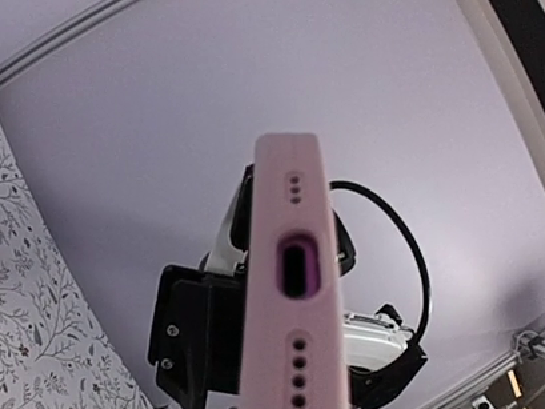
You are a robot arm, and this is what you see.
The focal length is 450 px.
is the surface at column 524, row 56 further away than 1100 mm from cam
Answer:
yes
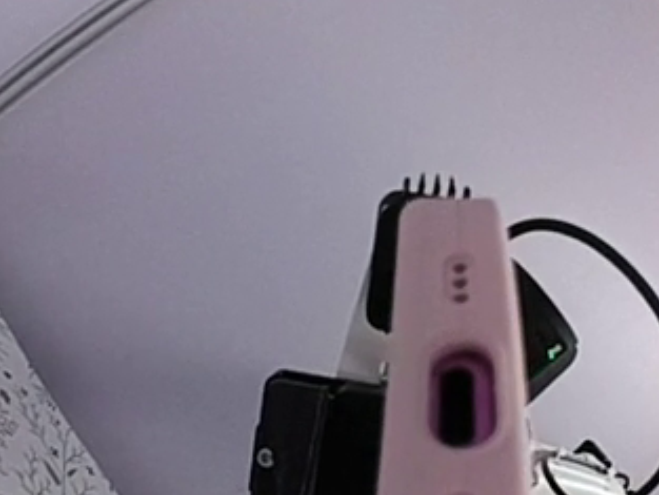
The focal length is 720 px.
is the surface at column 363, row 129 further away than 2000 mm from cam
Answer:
no
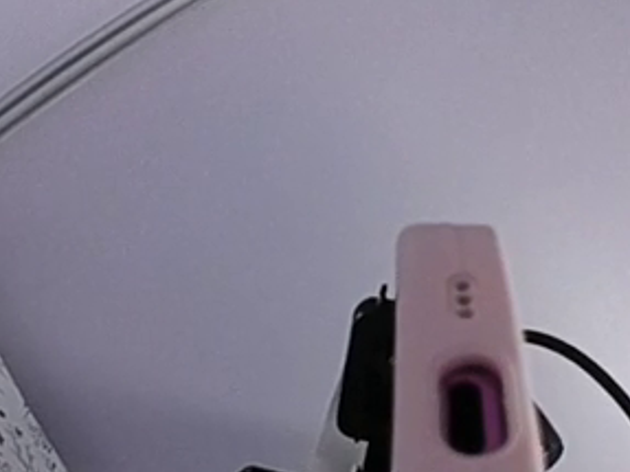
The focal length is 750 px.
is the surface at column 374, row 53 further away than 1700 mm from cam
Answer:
no
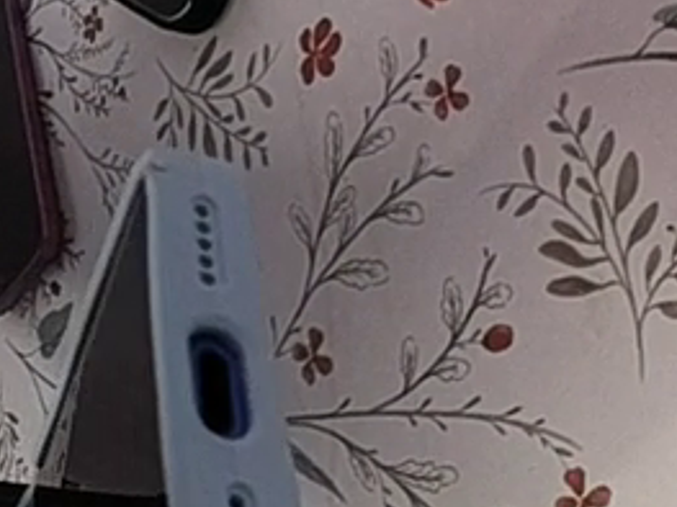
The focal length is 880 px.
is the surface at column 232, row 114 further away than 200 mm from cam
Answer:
yes
